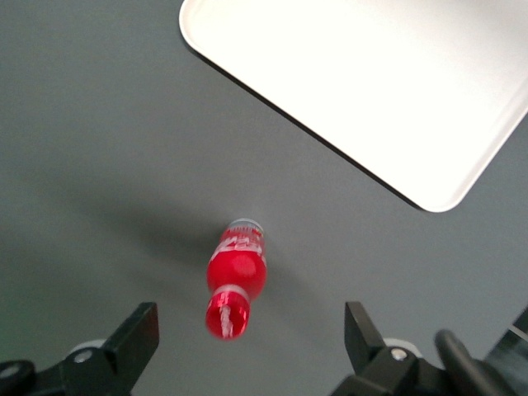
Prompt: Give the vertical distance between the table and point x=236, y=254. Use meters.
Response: 0.118m

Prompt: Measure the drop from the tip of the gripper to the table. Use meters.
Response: 0.209m

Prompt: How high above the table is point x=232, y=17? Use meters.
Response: 0.000m

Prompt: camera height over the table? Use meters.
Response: 0.353m

